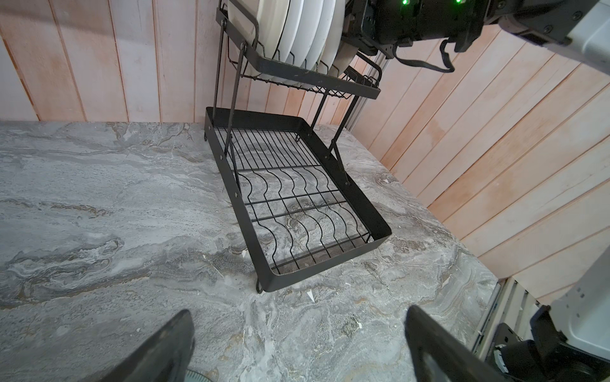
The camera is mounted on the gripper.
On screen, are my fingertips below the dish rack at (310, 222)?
Yes.
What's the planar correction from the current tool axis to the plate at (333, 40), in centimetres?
The in-plane displacement from the gripper axis to the plate at (333, 40) amounts to 5.5cm to the right and 13.8cm up.
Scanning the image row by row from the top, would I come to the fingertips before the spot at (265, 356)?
Yes.
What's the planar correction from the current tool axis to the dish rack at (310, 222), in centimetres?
It's 3.0cm to the right and 16.9cm down in the gripper's frame.
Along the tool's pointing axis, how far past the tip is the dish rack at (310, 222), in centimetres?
33.7cm.
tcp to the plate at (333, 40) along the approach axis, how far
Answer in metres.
I'd say 0.305m.
